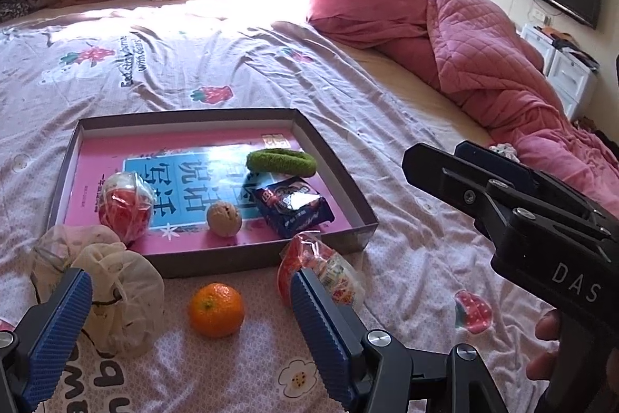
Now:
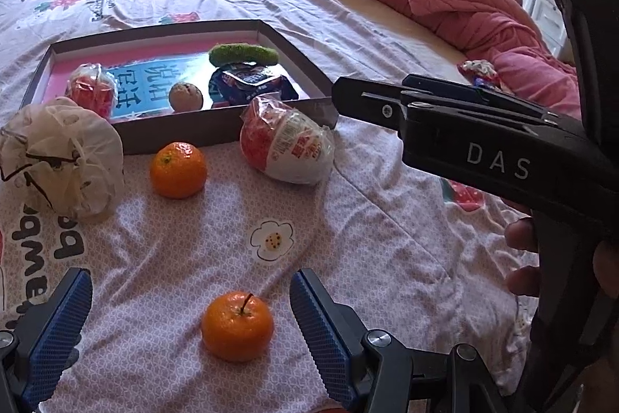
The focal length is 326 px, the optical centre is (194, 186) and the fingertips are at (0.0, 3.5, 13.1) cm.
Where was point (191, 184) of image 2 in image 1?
[229, 327]
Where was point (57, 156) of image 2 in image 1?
[101, 301]
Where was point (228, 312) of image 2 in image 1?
out of view
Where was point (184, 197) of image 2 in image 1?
[220, 336]
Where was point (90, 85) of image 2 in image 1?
[128, 202]
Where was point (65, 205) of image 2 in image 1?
[106, 342]
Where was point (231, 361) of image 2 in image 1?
out of view
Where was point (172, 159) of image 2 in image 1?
[213, 306]
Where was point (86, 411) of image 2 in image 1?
out of view
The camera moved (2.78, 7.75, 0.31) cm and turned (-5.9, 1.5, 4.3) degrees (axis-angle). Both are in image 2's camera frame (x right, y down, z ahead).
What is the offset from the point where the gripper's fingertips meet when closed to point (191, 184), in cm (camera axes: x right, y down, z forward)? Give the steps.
Same point in image 1: (229, 327)
Lens distortion: too large to triangulate
Estimated depth ≈ 22.1 cm
Right of the camera = (x − centre x) × depth ÷ focal length = (191 − 194) × 22.1 ÷ 326 = -0.2 cm
Down from the camera = (y − centre y) × depth ÷ focal length = (184 − 186) × 22.1 ÷ 326 = -0.1 cm
From the fingertips = (right, down, depth) − fingertips = (-0.2, -0.1, 22.1) − (0.0, 3.5, 13.1) = (-0.2, -3.6, 9.0) cm
Between the fingers? no
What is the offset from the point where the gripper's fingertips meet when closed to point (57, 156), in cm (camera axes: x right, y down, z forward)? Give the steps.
Same point in image 1: (101, 301)
Lens distortion: too large to triangulate
Estimated depth ≈ 19.8 cm
Right of the camera ≈ -8.9 cm
Down from the camera ≈ -2.0 cm
From the fingertips = (right, down, depth) − fingertips = (-8.9, -2.0, 19.8) − (0.0, 3.5, 13.1) = (-8.9, -5.5, 6.7) cm
Between the fingers? no
